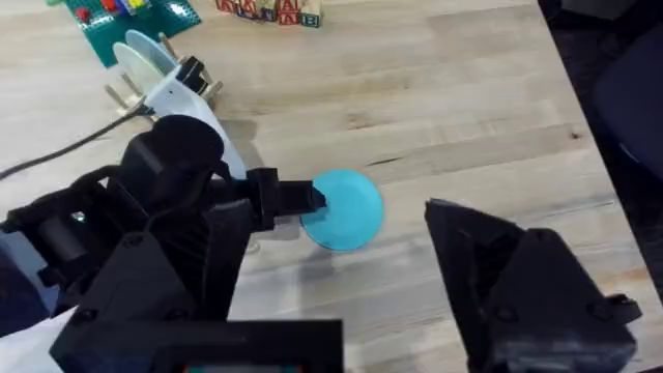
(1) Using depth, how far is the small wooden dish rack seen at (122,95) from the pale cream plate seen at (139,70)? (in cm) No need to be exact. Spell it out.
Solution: Eleven centimetres.
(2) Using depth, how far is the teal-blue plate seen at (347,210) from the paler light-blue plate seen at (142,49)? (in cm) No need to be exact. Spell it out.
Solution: Thirty-three centimetres.
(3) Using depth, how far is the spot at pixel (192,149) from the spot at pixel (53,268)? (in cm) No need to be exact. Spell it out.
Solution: Fourteen centimetres.
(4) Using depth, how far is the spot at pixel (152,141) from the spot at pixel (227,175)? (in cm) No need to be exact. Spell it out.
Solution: Seven centimetres.
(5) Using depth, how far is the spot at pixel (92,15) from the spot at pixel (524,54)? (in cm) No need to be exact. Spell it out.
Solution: Seventy centimetres.
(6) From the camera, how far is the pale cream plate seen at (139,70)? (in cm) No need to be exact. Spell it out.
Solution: Forty-eight centimetres.
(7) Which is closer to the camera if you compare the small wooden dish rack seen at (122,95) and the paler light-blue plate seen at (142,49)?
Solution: The paler light-blue plate.
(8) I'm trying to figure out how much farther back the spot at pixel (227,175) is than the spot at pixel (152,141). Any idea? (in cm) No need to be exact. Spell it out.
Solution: Five centimetres.
